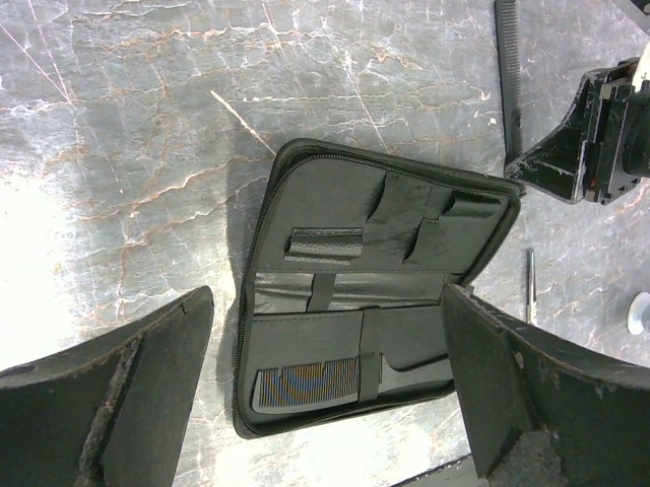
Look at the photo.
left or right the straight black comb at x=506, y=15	right
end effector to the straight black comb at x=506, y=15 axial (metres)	0.301
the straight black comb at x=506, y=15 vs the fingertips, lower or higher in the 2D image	higher
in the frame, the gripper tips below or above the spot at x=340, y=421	above
